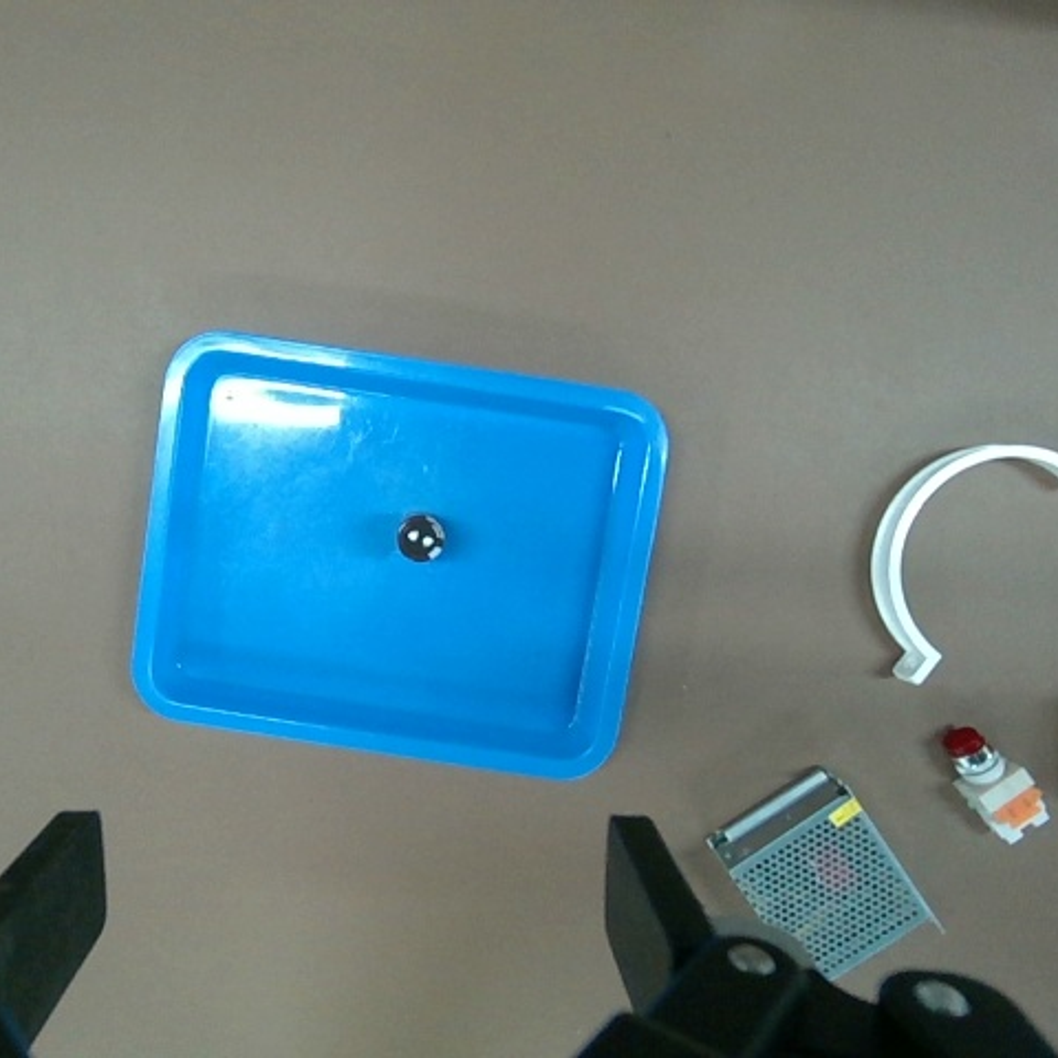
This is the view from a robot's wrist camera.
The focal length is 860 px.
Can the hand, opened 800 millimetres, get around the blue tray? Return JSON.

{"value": true}

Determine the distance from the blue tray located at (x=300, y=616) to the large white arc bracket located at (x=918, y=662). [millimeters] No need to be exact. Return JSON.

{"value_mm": 427}

